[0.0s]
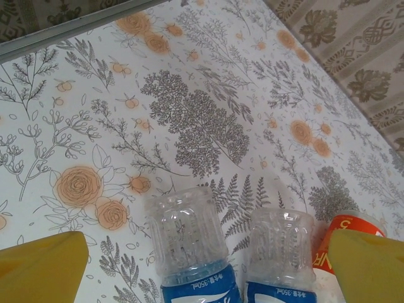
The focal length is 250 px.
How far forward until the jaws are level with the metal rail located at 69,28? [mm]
The remaining forward travel before the fingers are even with the metal rail located at 69,28 is 262 millimeters.
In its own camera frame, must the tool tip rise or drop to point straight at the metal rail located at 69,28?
In image space, the end effector points at the metal rail located at 69,28 after moving up.
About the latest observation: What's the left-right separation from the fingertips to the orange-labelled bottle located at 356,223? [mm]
The lateral move that lines the hand up with the orange-labelled bottle located at 356,223 is 173 millimeters right.
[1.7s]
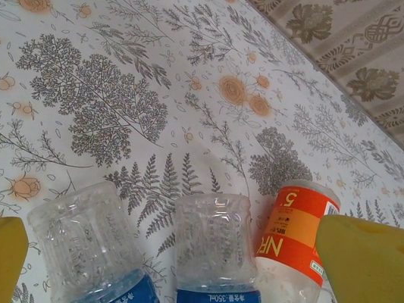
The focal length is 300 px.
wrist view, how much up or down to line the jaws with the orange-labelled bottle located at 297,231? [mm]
In the gripper frame, the vertical correction needed to align with the orange-labelled bottle located at 297,231 is 130 millimeters down.
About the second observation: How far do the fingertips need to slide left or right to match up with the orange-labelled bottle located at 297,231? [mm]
The left-right offset of the orange-labelled bottle located at 297,231 with respect to the end effector is 114 millimeters right.
